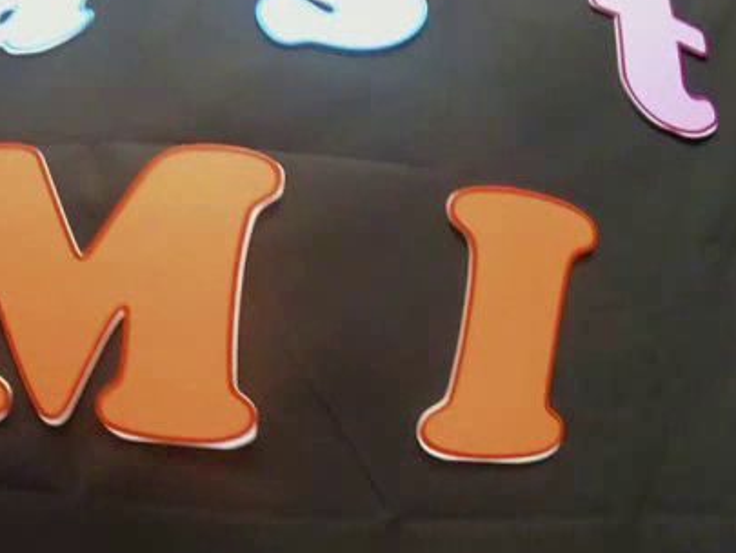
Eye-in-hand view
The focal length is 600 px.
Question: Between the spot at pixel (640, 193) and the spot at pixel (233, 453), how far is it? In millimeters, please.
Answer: 536

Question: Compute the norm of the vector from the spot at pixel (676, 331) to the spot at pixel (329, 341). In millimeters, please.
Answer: 396

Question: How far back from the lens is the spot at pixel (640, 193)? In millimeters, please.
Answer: 606

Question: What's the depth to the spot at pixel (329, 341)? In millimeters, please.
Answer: 536

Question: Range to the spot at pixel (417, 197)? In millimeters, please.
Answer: 558

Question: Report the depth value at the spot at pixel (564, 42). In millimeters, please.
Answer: 614

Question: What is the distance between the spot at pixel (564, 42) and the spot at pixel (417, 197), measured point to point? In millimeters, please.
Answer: 303

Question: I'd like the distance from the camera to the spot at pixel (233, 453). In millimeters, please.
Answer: 517

